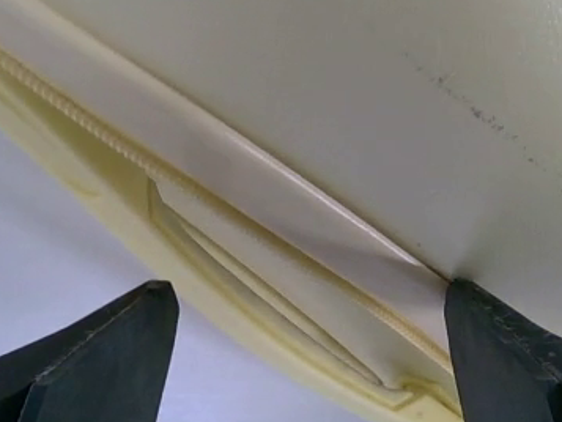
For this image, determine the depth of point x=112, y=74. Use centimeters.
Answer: 14.2 cm
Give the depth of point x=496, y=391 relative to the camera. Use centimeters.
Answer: 9.9 cm
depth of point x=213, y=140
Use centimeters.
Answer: 14.1 cm
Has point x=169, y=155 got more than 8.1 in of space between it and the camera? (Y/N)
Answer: N
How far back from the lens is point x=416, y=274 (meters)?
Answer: 0.149 m
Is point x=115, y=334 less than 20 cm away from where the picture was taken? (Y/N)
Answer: Y
